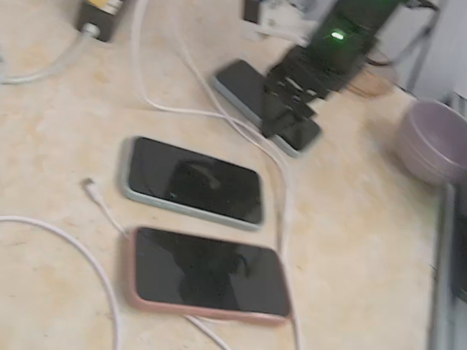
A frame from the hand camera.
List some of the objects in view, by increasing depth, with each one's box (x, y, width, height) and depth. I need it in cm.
smartphone: [127, 227, 164, 96], 39.8 cm
smartphone: [120, 136, 144, 94], 46.1 cm

